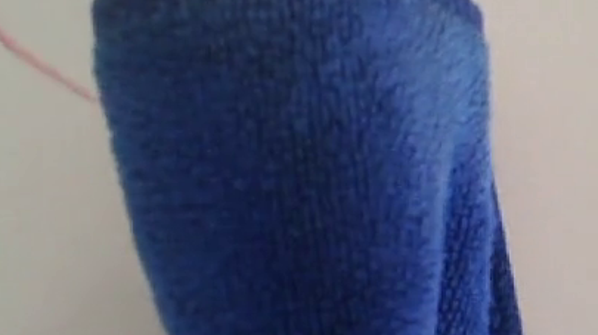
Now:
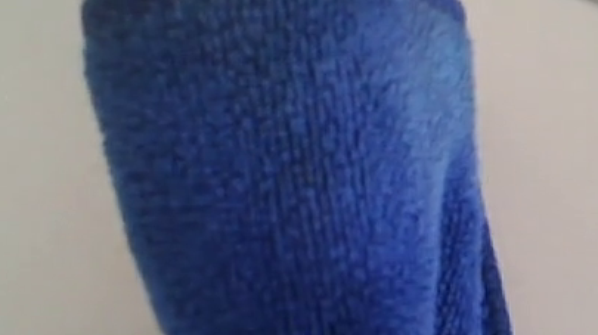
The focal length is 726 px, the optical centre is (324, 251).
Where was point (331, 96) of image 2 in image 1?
moved
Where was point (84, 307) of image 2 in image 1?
hidden
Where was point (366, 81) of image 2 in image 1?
moved
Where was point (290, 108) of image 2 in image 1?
moved
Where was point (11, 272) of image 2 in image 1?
hidden
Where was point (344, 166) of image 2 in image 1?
moved
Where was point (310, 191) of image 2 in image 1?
moved
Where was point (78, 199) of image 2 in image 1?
out of view
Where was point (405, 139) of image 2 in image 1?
moved
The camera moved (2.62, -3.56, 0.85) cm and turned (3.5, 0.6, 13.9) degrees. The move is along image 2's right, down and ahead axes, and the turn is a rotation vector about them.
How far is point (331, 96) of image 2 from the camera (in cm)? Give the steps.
Same point in image 1: it moved, so can't triangulate
Depth by eye ≈ 7.5 cm
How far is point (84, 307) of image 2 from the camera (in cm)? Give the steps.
Same point in image 1: hidden, so can't triangulate
Depth by eye ≈ 14.7 cm
